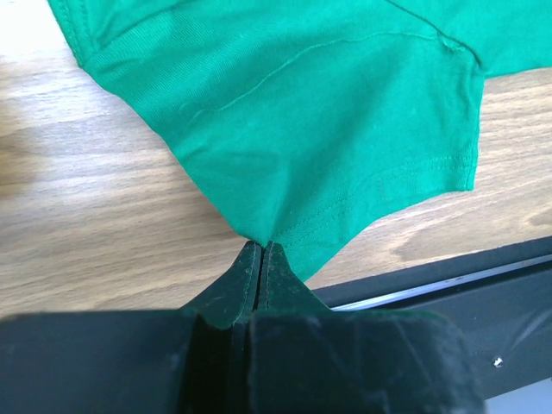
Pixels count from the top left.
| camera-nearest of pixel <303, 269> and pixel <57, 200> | Pixel <57, 200>. |
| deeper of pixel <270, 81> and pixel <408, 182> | Pixel <408, 182>. |
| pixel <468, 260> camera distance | 238 mm. |
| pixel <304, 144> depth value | 175 mm. |
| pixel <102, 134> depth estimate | 153 mm. |
